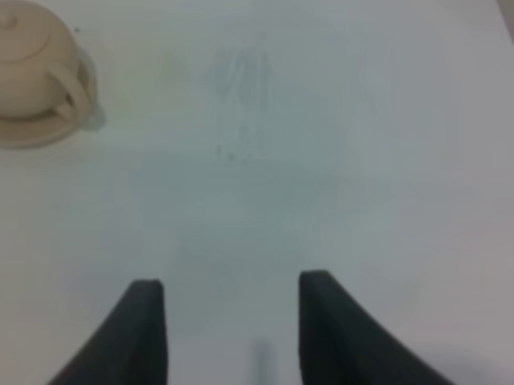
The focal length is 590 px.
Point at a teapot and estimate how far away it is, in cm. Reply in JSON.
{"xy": [13, 57], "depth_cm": 39.9}
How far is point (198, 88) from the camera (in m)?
0.486
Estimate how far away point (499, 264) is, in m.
0.427
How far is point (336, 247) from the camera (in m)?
0.415
